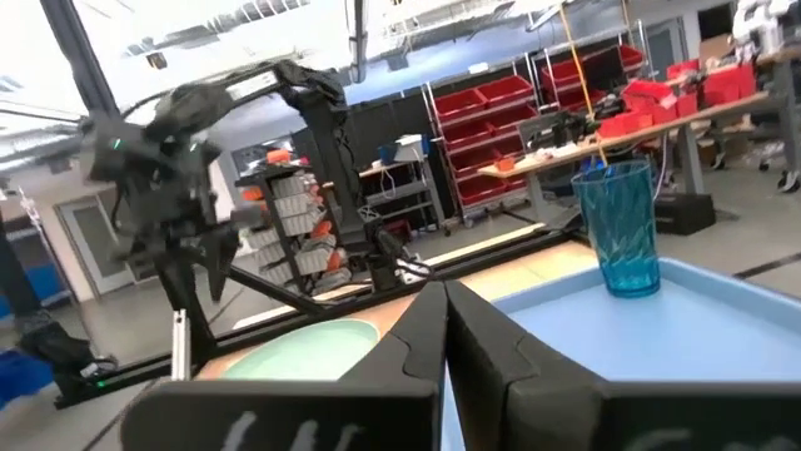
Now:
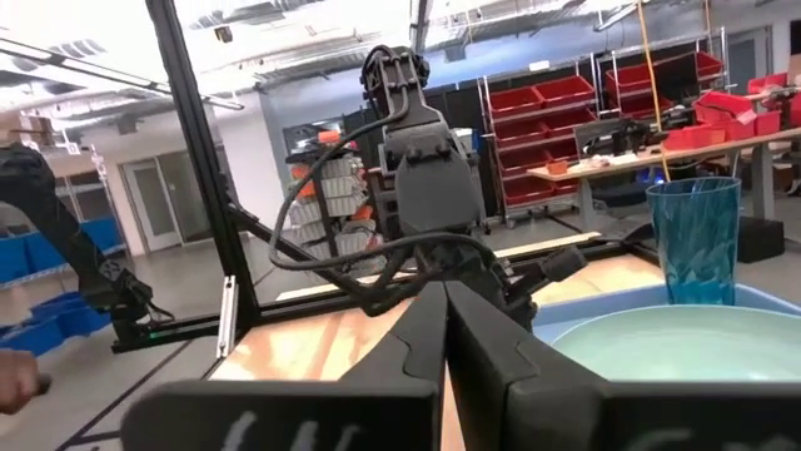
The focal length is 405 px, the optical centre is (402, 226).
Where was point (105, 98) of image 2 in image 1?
[31, 137]
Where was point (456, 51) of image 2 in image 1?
[398, 60]
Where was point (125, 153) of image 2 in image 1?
[61, 193]
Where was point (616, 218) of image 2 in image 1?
[566, 207]
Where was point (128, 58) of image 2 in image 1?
[50, 91]
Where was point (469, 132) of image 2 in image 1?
[419, 138]
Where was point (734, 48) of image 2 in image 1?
[652, 39]
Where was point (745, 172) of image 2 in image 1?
[674, 151]
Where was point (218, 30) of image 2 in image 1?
[150, 57]
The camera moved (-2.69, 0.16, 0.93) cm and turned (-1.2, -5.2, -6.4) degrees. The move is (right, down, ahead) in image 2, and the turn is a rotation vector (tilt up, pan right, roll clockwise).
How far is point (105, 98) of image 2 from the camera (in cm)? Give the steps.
In image 1: (31, 137)
Lens distortion: small
With the camera's turn undone = (31, 137) rotated by (1.2, 5.2, 6.4) degrees = (103, 99)
Disparity in x = 103 - 105 = -2 px, too small to triangulate
Depth by eye ≈ 427.3 cm
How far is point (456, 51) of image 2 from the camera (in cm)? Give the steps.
In image 1: (398, 60)
Lens distortion: small
With the camera's turn undone = (398, 60) rotated by (1.2, 5.2, 6.4) degrees = (454, 52)
Disparity in x = 454 - 456 = -2 px, too small to triangulate
Depth by eye ≈ 426.4 cm
